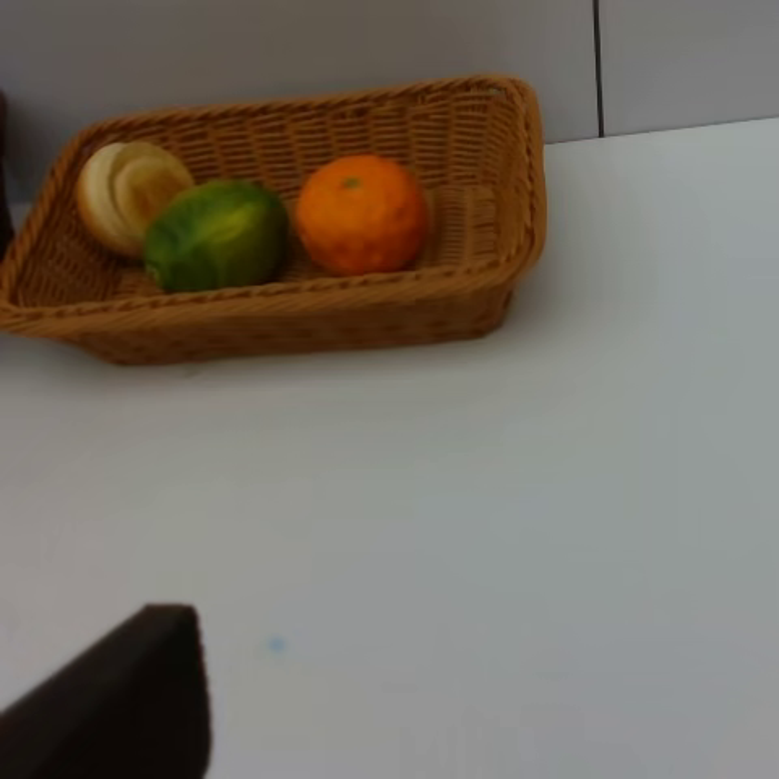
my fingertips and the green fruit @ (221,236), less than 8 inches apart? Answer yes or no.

no

